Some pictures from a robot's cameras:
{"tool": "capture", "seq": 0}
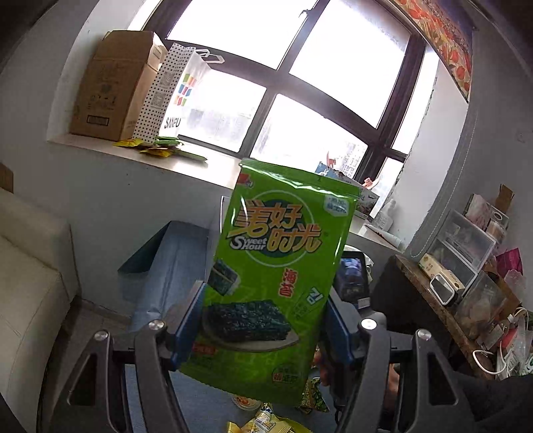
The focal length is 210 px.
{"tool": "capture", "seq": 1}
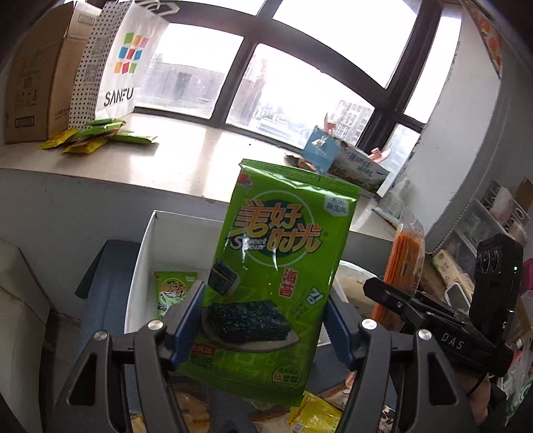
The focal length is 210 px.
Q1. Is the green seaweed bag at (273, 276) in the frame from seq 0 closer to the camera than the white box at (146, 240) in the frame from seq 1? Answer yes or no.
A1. Yes

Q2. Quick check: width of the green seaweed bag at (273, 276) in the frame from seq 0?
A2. 6.7 cm

